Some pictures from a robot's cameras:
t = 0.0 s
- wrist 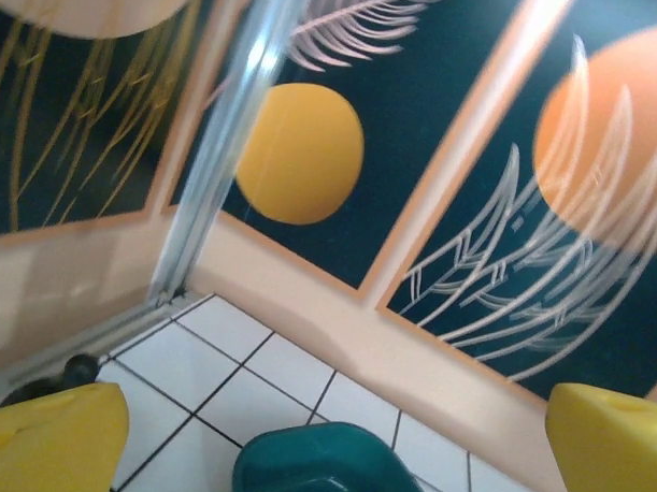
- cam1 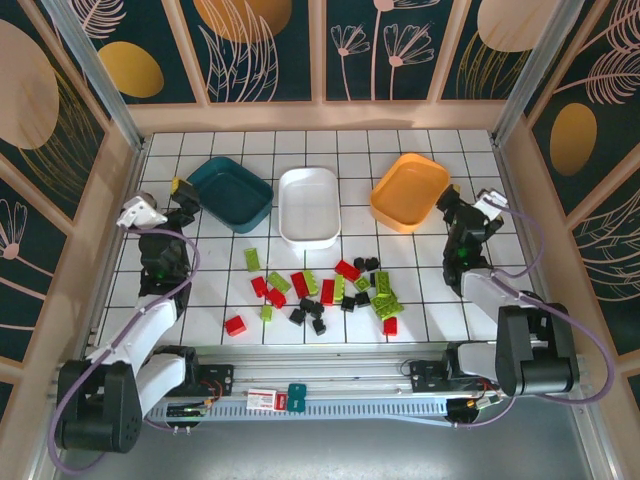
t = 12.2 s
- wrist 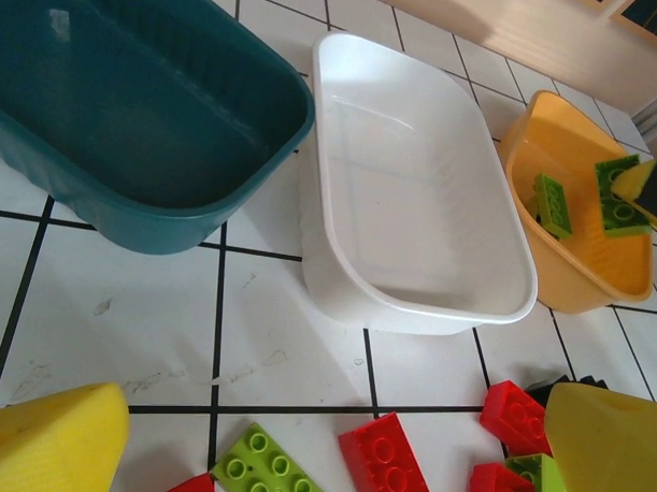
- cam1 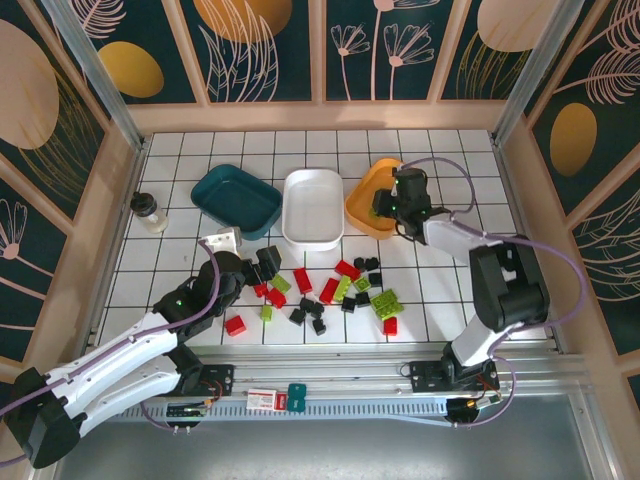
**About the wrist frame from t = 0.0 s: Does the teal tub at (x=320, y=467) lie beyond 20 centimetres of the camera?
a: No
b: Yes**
b: Yes

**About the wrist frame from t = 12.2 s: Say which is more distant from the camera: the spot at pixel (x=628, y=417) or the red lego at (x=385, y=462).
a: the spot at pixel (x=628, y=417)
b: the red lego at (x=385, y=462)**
b: the red lego at (x=385, y=462)

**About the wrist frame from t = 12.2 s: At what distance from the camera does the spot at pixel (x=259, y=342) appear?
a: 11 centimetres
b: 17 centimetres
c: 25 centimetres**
c: 25 centimetres

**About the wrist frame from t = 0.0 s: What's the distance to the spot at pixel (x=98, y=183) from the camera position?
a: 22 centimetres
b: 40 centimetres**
b: 40 centimetres

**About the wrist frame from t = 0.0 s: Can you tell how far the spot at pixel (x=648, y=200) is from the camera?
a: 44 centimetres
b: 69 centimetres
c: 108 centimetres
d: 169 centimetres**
a: 44 centimetres

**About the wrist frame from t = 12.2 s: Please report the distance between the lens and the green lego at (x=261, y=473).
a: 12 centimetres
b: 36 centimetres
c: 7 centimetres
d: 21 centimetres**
d: 21 centimetres

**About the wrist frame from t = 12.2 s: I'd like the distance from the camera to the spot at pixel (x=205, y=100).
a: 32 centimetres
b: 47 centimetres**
a: 32 centimetres

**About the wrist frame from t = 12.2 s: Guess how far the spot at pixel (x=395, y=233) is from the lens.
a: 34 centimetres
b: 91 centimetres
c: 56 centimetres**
a: 34 centimetres

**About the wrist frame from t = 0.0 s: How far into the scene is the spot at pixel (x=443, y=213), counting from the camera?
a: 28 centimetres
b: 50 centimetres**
b: 50 centimetres

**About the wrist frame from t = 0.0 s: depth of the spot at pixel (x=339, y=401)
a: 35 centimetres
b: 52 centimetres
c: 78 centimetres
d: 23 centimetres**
b: 52 centimetres

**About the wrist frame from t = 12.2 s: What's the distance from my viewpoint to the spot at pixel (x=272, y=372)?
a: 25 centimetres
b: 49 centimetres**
a: 25 centimetres

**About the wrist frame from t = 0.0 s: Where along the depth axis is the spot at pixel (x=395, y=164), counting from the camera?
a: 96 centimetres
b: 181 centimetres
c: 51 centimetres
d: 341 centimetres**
c: 51 centimetres

